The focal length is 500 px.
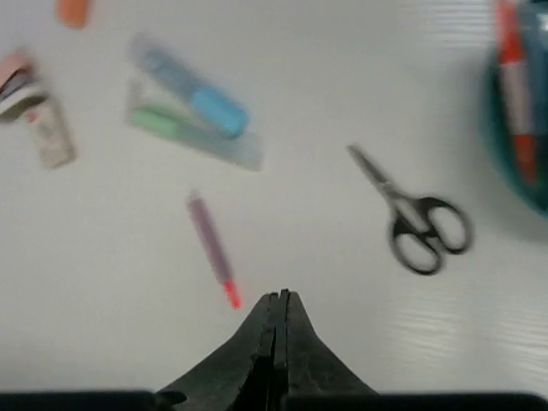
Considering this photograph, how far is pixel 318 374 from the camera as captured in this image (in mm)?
82

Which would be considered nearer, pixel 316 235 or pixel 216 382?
pixel 216 382

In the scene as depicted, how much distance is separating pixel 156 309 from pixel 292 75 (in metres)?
0.25

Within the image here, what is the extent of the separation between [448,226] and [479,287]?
0.174ft

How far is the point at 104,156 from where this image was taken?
0.46 metres

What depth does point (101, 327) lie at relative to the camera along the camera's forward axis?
1.618 ft

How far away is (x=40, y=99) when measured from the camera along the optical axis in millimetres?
462

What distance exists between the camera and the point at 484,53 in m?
0.34

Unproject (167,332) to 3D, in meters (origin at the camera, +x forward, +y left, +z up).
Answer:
(0.466, 0.100, -0.121)

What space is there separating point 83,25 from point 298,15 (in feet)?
0.64

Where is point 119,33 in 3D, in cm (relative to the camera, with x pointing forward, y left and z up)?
(43.0, 13.0, 14.4)

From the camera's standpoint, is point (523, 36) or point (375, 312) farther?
point (375, 312)

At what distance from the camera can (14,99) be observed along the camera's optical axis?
449mm

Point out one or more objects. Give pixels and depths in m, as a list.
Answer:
- red pen (513, 74): 0.253 m
- blue-capped pen (217, 109): 0.395 m

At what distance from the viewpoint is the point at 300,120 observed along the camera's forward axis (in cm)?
38.9

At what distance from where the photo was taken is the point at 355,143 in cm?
37.8

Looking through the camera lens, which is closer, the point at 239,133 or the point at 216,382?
the point at 216,382

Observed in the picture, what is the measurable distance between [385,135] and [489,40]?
0.09m
